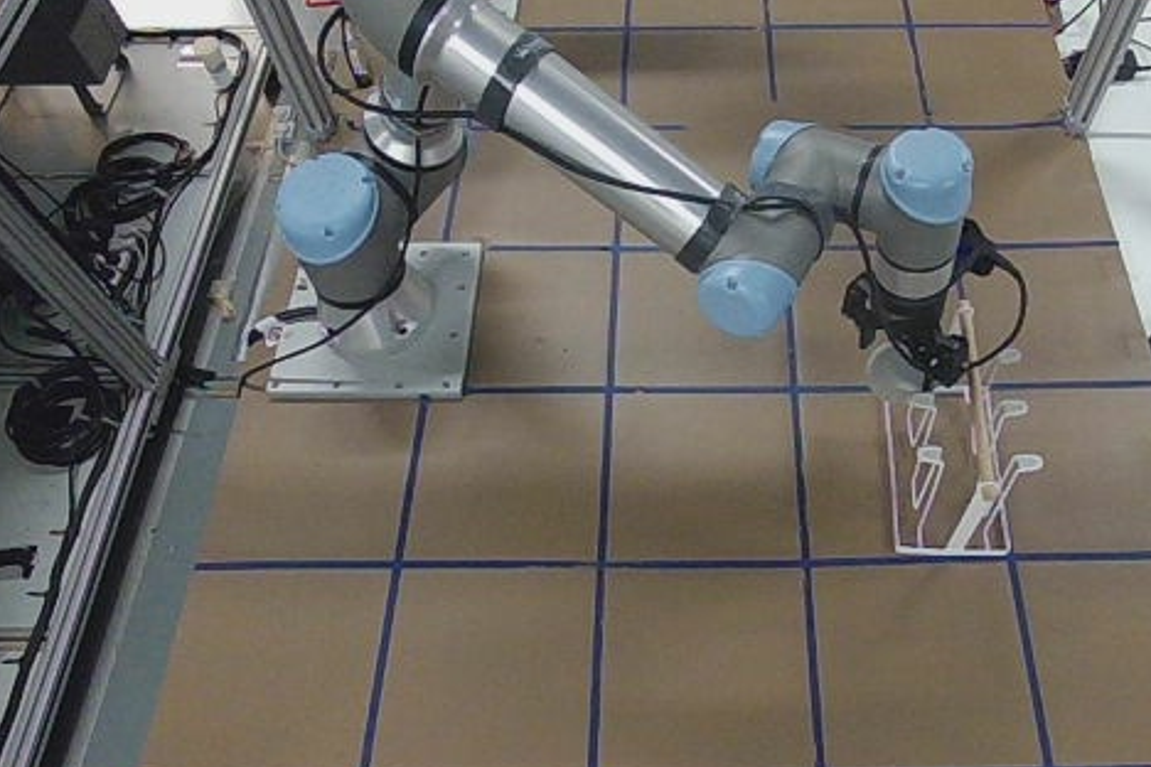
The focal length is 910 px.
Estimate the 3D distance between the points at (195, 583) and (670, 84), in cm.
100.3
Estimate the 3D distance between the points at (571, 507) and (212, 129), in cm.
187.4
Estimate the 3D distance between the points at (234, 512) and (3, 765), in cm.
94.0
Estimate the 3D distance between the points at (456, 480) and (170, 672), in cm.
37.0
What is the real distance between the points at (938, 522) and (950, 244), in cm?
38.4
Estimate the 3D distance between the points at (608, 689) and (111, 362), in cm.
152.7
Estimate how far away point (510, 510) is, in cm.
109.6
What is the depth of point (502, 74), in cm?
70.4
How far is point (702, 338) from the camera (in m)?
1.218
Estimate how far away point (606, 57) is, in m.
1.499
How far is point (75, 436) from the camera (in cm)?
189.9
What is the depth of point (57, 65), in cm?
224.1
